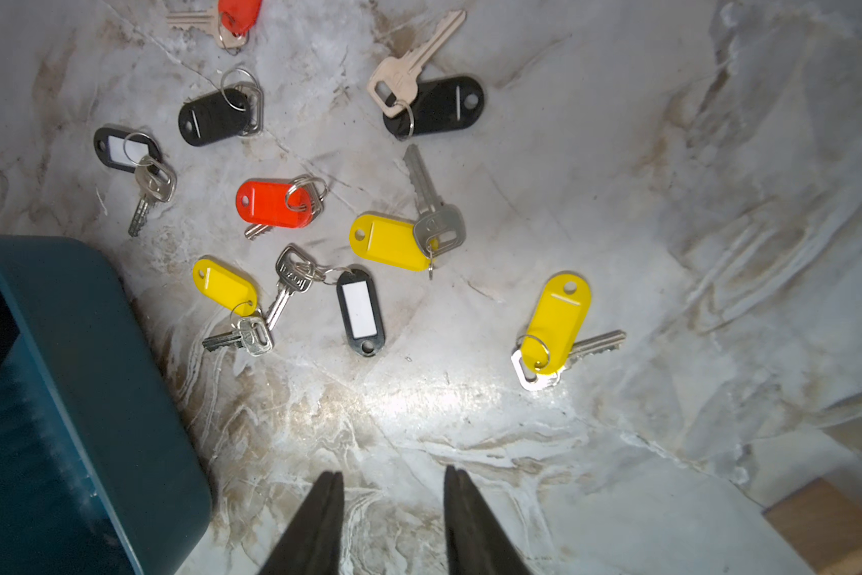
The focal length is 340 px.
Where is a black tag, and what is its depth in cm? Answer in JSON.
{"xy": [356, 286], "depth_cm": 19.1}
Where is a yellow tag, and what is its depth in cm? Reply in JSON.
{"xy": [383, 241], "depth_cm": 18.2}
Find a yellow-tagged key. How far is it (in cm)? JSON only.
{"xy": [221, 284], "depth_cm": 21.2}
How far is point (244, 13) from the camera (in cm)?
17.6
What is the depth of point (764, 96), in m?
0.136
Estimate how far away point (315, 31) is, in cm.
17.3
